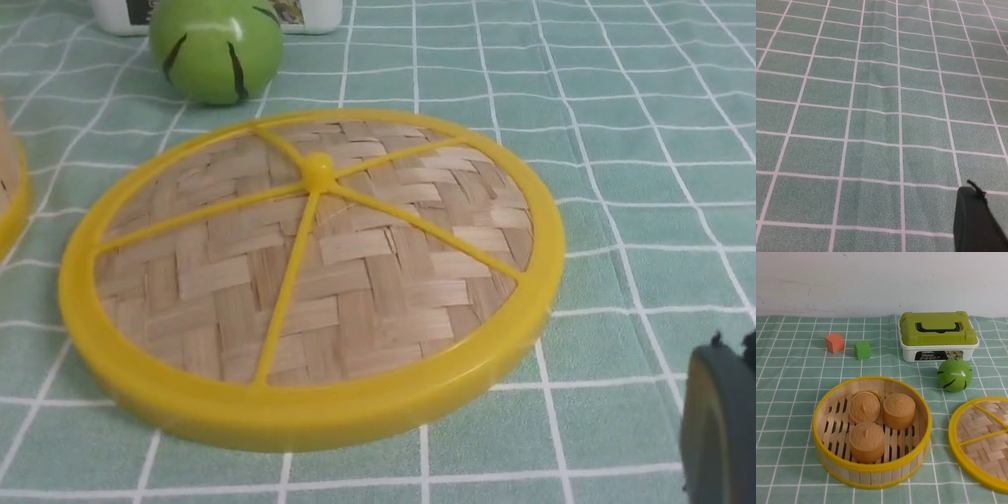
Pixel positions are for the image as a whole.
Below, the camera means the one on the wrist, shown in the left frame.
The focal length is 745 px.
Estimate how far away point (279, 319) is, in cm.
28.3
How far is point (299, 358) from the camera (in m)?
0.27
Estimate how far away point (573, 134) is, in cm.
44.4
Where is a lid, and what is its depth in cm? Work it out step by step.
Position in the image: (311, 274)
Edges: (62, 311), (563, 251)
Size in pixels = sqrt((563 - 62)^2 + (311 - 251)^2) = 505 px
Real size ≈ 20.8 cm
Distance from the camera = focal length * real size / size in pixels = 745 * 20.8 / 505 = 30.7 cm
